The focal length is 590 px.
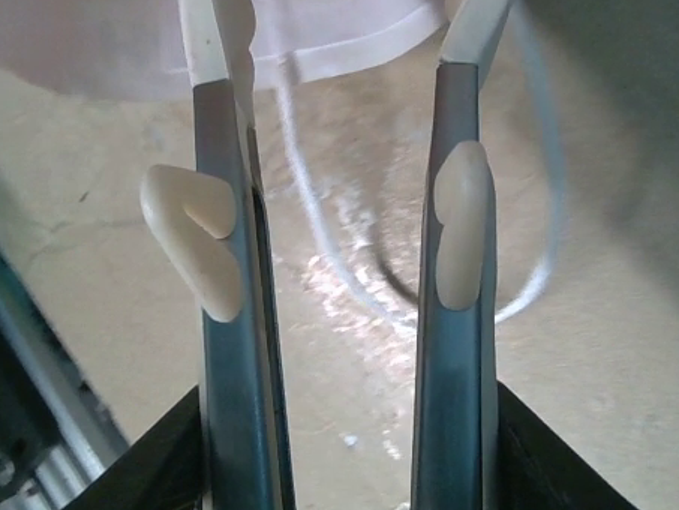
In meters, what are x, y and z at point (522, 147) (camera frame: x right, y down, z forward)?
(0.056, -0.033, 0.177)

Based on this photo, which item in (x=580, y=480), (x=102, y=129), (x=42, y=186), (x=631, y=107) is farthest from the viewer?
(x=42, y=186)

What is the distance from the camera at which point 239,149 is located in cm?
9.0

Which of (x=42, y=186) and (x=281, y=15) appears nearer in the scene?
(x=281, y=15)

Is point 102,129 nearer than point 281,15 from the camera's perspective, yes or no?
No

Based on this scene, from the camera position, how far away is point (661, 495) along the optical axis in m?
0.17

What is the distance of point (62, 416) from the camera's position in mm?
280

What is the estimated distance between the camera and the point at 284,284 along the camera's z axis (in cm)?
21.9

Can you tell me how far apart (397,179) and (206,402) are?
0.13m

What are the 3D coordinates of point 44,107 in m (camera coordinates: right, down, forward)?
(-0.136, -0.068, 0.265)

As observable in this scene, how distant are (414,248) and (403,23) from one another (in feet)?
0.24

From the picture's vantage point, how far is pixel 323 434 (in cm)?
21.9

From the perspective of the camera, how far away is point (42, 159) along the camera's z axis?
26.9 centimetres

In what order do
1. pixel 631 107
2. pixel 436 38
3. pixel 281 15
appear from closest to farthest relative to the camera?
pixel 631 107
pixel 436 38
pixel 281 15

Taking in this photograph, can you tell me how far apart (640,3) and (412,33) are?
6.7 cm

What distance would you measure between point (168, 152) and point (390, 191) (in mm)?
97

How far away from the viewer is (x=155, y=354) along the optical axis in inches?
9.85

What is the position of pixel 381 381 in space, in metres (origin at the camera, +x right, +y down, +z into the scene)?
(0.014, 0.043, 0.206)

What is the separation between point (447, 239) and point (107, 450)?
24.6cm

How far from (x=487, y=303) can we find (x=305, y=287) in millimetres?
138

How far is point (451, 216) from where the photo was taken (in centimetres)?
8.0

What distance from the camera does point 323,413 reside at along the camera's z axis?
21.8 centimetres

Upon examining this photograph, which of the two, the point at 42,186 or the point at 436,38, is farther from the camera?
the point at 42,186
